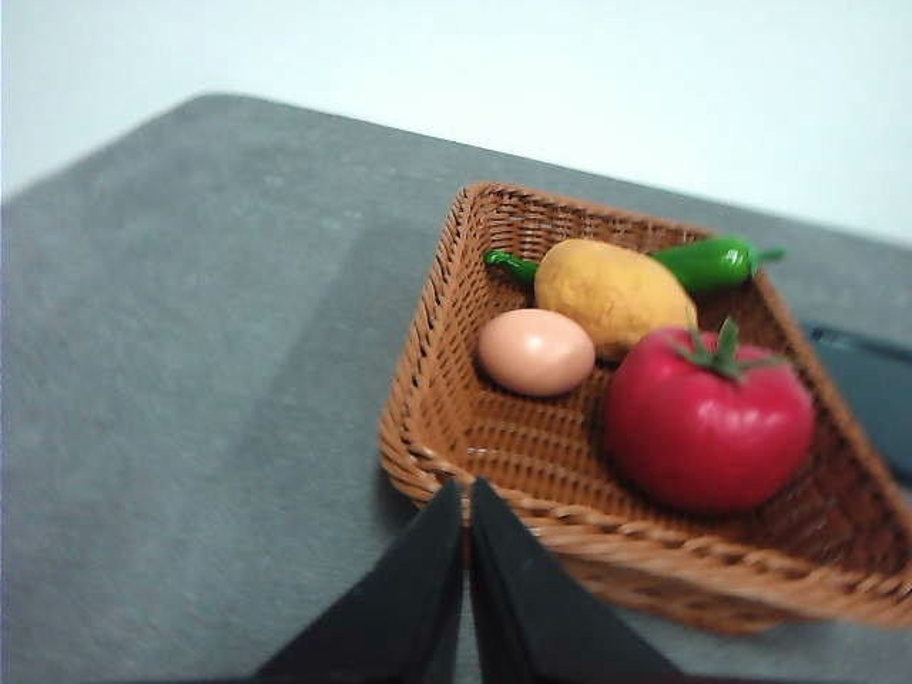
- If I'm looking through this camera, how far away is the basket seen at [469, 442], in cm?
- About 29.2cm.
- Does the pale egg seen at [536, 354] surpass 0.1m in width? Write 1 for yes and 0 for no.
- 0
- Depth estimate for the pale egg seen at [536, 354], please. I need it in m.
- It's 0.307m away.
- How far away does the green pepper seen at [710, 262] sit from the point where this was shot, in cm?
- Estimated at 38.4cm.
